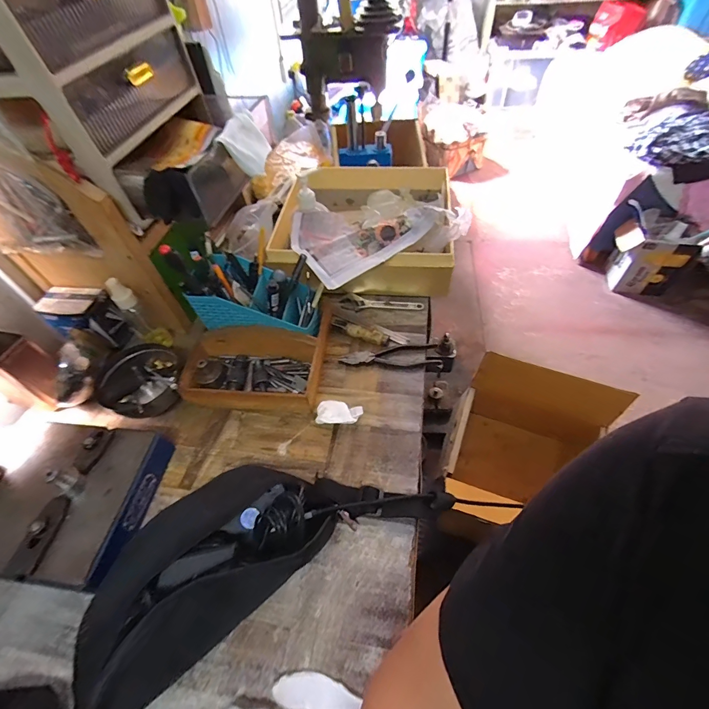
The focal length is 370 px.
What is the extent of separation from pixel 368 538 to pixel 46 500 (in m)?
0.372

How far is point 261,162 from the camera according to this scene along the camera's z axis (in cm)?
51.2

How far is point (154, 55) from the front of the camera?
557 millimetres

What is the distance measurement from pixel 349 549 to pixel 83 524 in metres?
0.300

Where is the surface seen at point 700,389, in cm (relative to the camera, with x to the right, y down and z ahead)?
(124.2, 12.6, 131.2)

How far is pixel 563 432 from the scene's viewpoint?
3.188 ft

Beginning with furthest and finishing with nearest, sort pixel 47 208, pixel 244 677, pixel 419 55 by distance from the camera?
pixel 419 55 > pixel 47 208 > pixel 244 677

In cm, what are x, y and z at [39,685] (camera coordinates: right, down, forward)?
(-30.4, 31.9, 35.2)

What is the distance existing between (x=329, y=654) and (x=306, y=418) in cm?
26.5

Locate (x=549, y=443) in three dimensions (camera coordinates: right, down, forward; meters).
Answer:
(0.537, 0.245, 1.007)

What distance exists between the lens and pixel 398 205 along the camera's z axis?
737 millimetres

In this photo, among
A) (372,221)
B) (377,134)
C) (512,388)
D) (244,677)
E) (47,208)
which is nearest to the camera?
(244,677)

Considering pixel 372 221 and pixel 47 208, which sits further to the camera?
pixel 372 221

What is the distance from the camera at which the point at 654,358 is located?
56.39 inches

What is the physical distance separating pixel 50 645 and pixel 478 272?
1.797m

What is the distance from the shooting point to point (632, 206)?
58.14 inches

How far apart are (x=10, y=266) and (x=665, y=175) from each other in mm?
2025

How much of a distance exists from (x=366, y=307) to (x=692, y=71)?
2.271 metres

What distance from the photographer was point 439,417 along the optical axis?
1223mm

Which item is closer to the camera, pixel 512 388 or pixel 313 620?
pixel 313 620

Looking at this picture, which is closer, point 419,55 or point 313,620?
point 313,620

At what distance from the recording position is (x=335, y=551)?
419mm

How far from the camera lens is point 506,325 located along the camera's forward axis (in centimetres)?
157.7
